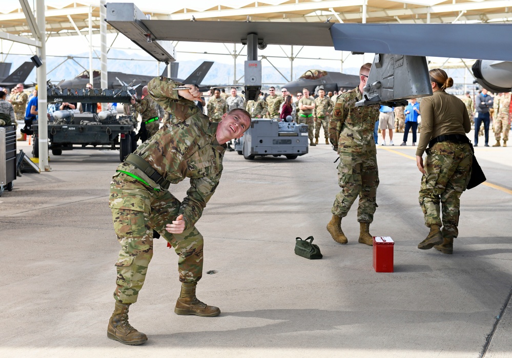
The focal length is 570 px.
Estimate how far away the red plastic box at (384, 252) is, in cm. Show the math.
Edge pixels: (383, 236), (383, 272)
Actual size ≈ 34.5 cm
Apparent size = 272 - 236 = 36 px
Depth = focal length · actual size / apparent size = 570 · 34.5 / 36 = 546.2 cm
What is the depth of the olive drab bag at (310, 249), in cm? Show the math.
Edge pixels: (294, 250), (320, 250)
Actual size ≈ 27.5 cm
Apparent size = 320 - 294 = 26 px
Depth = focal length · actual size / apparent size = 570 · 27.5 / 26 = 602.9 cm
